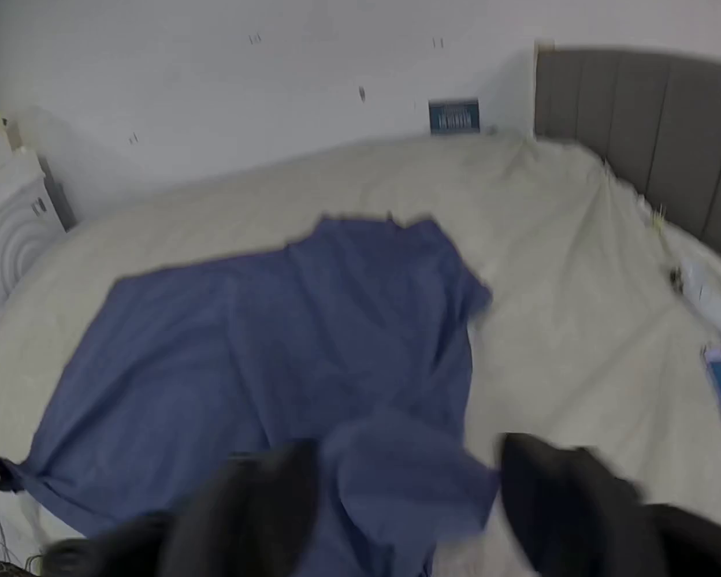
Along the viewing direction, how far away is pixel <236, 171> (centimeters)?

About 107.8 cm.

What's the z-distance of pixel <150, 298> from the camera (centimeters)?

About 49.5 cm.

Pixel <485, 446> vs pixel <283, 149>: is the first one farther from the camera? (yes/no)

No.

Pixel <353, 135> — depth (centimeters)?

About 110.1 cm.

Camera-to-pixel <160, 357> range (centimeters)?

About 37.9 cm.

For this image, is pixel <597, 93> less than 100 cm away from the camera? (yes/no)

Yes.

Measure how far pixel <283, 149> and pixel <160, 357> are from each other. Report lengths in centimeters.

About 97.2 cm.

